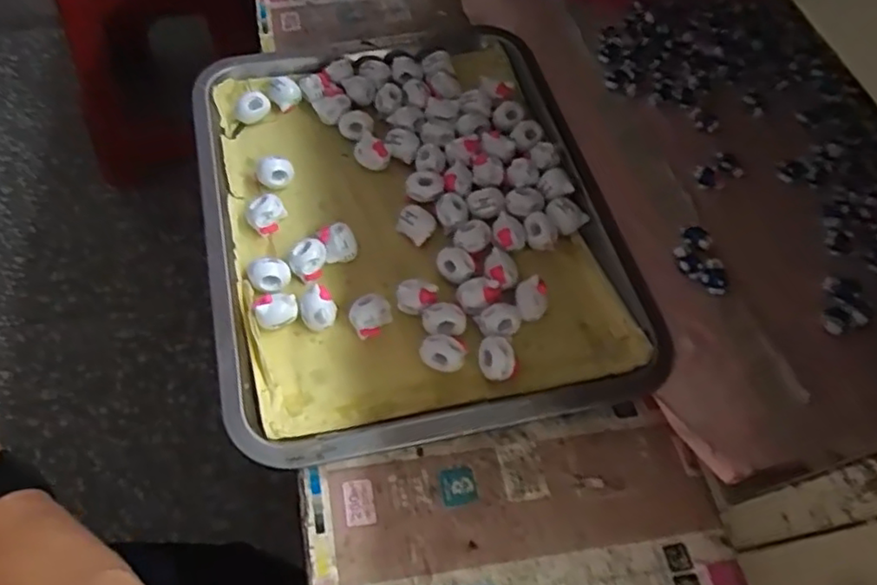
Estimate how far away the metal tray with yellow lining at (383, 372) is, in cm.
44.0
